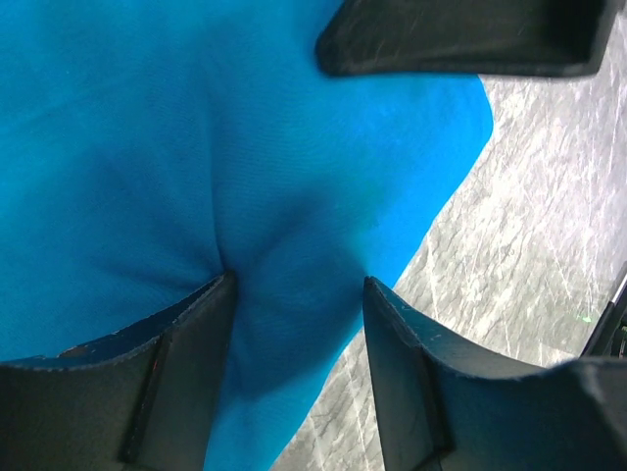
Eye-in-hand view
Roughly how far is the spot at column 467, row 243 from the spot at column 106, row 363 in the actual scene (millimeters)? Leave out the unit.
236
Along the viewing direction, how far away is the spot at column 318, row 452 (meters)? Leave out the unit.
0.202
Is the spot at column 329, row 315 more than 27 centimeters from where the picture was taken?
no
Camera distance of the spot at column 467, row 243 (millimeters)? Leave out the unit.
253
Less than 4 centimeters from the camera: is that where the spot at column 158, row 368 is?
no
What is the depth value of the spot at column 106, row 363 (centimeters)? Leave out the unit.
6.1
